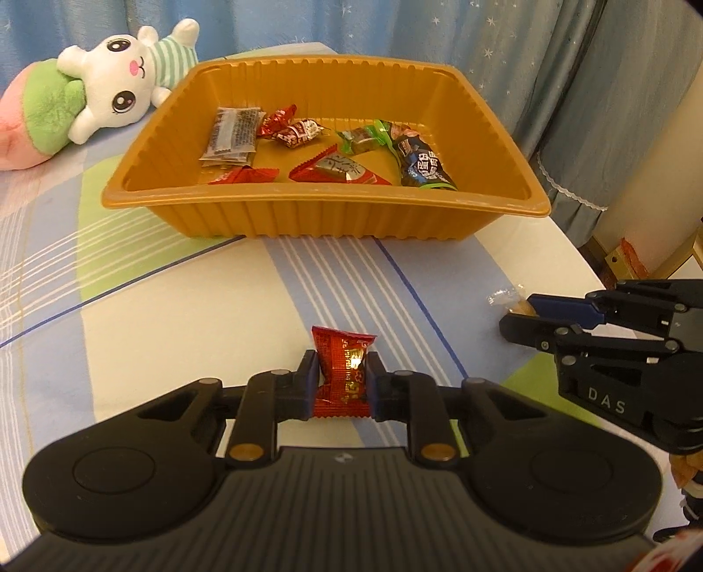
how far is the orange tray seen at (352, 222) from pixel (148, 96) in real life Pixel (148, 96) and the orange tray seen at (352, 222) sit about 31.5 cm from each other.
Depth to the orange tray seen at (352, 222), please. The camera is separated from the orange tray seen at (352, 222) by 20.6 cm.
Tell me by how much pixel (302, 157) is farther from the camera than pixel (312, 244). The depth of pixel (302, 157) exceeds that of pixel (312, 244) by 4.3 cm.
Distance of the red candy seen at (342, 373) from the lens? Along the camera's viewing axis, the red candy seen at (342, 373) is 14.5 cm out.
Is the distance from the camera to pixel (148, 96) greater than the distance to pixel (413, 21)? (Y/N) N
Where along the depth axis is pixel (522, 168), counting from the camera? From where the picture was taken, pixel (522, 168) is about 19.1 cm away.
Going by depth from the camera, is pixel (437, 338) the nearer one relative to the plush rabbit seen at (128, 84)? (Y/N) Y
